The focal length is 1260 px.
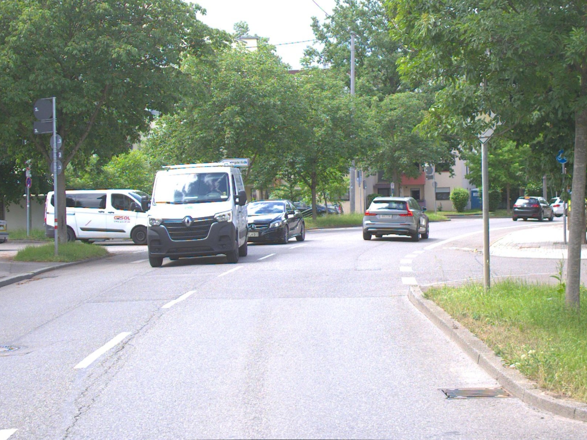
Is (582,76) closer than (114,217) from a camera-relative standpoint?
Yes

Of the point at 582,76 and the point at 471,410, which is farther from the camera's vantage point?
the point at 582,76

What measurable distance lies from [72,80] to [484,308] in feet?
67.7

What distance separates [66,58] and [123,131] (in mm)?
3950

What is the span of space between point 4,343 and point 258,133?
41.0 meters

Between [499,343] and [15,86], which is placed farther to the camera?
[15,86]

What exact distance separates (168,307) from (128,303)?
4.51ft

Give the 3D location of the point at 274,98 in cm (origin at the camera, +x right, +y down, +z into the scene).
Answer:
(-85, -546, 5685)

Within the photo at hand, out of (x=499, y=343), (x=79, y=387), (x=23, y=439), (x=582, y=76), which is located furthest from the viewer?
(x=582, y=76)

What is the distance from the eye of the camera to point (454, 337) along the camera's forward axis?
1348 centimetres

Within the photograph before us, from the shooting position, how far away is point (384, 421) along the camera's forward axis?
27.9 ft

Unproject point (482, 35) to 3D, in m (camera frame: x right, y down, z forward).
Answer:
(1.71, -1.66, 11.41)

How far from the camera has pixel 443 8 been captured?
12.6 metres

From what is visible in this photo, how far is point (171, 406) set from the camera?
906cm

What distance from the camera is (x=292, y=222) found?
130ft

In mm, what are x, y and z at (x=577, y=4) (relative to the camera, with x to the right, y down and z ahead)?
(2654, -2005, 11758)

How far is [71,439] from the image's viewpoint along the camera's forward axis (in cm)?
781

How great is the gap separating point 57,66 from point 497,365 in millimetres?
24549

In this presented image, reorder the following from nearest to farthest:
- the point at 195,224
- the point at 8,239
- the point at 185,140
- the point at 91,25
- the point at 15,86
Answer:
the point at 195,224, the point at 15,86, the point at 91,25, the point at 8,239, the point at 185,140

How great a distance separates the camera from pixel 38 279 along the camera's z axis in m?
25.8

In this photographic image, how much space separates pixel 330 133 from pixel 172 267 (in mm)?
39316

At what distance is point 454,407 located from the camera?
29.6ft

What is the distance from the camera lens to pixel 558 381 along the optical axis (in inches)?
364
